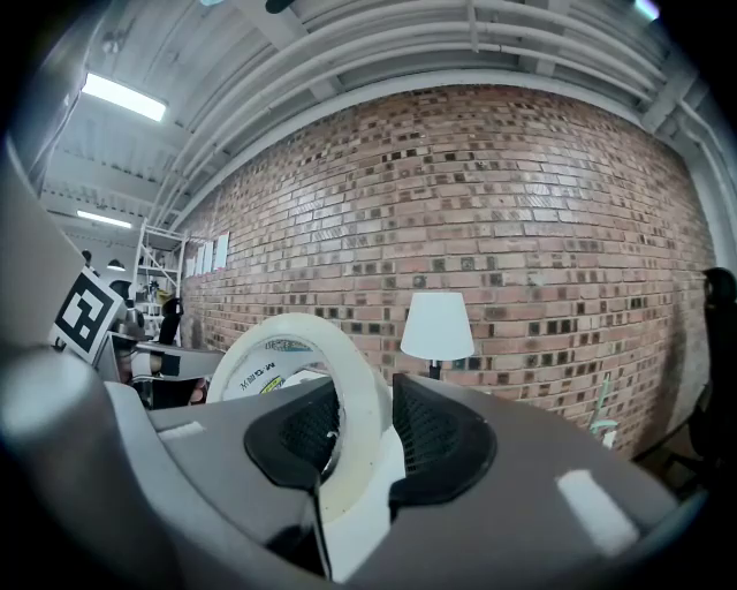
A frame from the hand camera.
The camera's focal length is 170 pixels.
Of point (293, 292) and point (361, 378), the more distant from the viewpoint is point (293, 292).
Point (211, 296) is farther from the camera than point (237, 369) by 1.071 m.
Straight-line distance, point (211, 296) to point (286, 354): 1.664 m.
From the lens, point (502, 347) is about 0.500 m away.
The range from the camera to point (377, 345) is 0.657 m.
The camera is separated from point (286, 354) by 0.108 m.
